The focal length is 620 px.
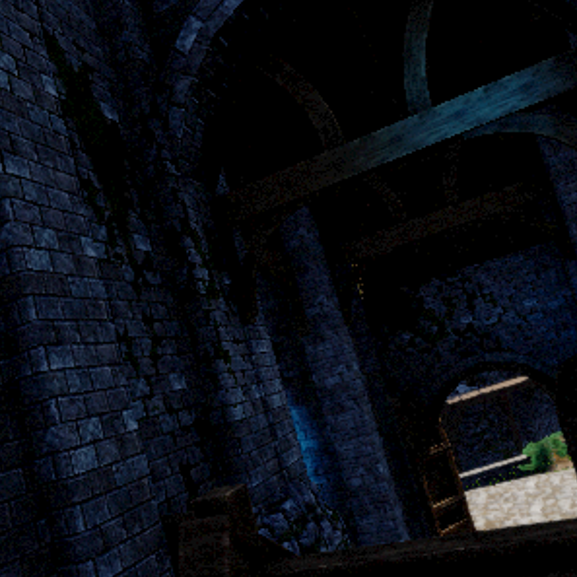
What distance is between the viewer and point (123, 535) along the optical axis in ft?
14.1

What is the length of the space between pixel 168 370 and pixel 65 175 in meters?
2.26

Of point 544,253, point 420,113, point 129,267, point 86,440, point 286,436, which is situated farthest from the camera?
point 544,253

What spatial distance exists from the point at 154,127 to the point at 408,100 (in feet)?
9.72

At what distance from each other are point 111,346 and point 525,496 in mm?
15391

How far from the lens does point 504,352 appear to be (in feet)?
49.2

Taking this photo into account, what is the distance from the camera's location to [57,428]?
159 inches

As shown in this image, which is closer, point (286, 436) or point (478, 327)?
point (286, 436)

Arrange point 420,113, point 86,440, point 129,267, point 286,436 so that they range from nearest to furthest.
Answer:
1. point 86,440
2. point 129,267
3. point 420,113
4. point 286,436

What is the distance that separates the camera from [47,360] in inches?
162

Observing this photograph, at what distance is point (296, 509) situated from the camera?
23.4 feet

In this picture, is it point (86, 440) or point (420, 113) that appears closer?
point (86, 440)

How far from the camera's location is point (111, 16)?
7561 millimetres

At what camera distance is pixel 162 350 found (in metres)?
6.30

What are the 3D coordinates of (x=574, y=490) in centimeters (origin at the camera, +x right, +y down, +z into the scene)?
(715, 526, 1692)

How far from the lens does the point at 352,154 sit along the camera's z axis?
769 centimetres

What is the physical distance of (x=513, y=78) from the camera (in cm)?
723

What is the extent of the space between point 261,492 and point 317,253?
7.11 metres

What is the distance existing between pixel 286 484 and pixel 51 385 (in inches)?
167

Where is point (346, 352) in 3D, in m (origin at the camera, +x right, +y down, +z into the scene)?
(1.09, 1.35, 12.91)

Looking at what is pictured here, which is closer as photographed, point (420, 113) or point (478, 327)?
point (420, 113)

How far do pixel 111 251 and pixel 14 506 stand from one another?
9.27 feet

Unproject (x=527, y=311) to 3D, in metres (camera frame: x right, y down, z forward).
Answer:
(5.27, 0.60, 15.11)
